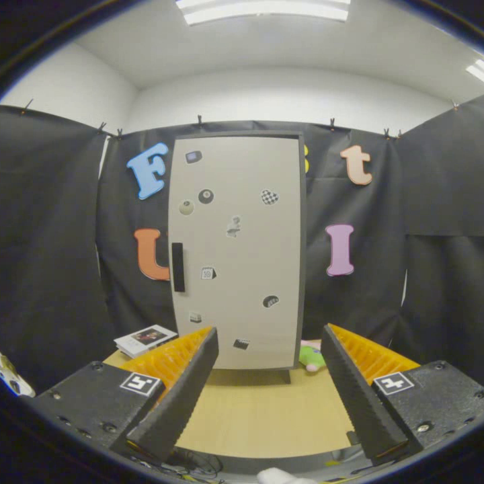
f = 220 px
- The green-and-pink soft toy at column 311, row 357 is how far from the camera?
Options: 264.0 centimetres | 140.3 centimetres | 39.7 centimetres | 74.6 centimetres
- 74.6 centimetres
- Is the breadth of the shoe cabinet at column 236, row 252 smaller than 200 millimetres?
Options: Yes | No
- No
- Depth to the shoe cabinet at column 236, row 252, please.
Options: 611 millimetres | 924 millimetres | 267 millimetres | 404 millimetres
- 611 millimetres
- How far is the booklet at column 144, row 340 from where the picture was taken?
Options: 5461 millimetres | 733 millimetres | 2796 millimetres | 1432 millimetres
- 733 millimetres
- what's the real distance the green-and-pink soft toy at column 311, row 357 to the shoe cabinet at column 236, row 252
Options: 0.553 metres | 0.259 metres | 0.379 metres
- 0.553 metres
